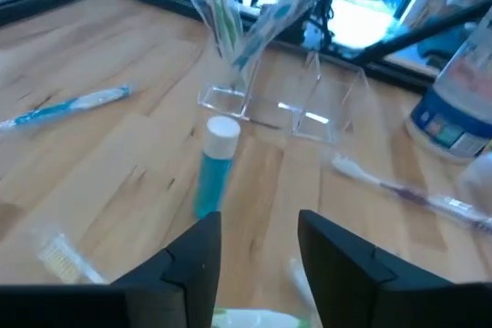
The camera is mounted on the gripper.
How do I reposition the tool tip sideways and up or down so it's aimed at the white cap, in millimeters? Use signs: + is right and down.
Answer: -19, -13
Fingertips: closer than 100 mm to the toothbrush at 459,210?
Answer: no
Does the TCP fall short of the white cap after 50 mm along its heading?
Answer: yes
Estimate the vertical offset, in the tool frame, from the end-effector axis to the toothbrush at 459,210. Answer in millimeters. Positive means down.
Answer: 96
